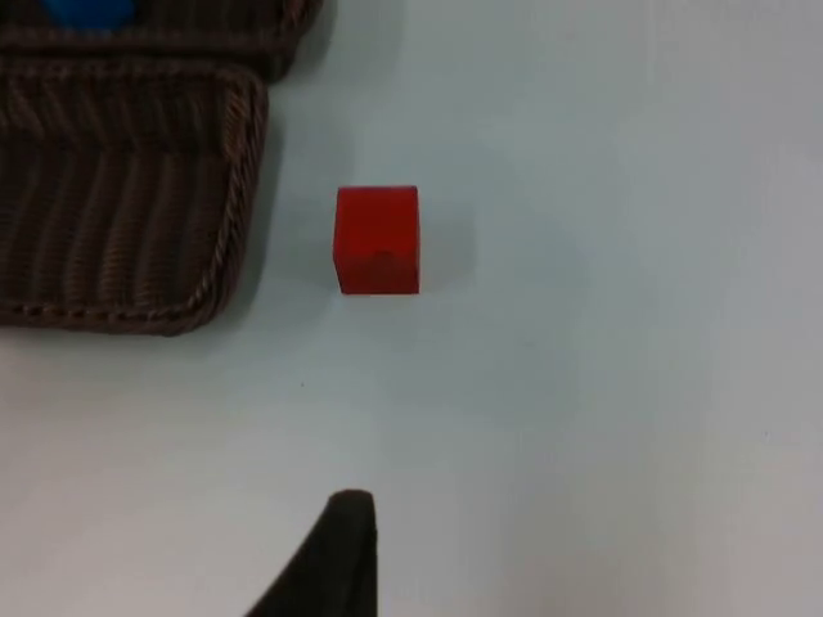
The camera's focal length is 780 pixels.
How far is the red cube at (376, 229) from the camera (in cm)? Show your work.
Actual size ~ 6.6 cm
Endpoints: (376, 187), (376, 295)
Size in the image = 295 - 187 = 108 px
Depth = focal length * actual size / size in the image = 780 * 6.6 / 108 = 47.7 cm
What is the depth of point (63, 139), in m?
0.537
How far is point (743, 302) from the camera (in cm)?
47.8
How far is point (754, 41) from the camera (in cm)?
58.1
